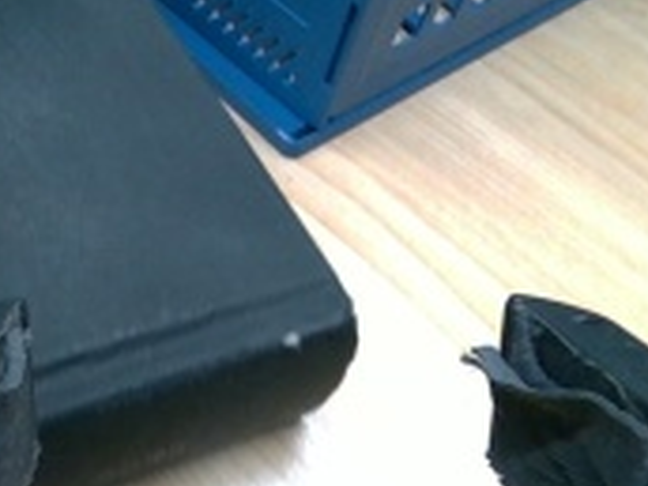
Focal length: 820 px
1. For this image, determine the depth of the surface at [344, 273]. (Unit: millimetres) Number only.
211
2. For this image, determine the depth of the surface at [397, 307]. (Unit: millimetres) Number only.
209
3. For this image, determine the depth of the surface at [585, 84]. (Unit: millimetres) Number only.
292
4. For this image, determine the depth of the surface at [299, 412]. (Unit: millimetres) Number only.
166
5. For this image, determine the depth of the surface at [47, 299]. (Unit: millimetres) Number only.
137
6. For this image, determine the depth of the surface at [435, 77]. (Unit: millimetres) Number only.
267
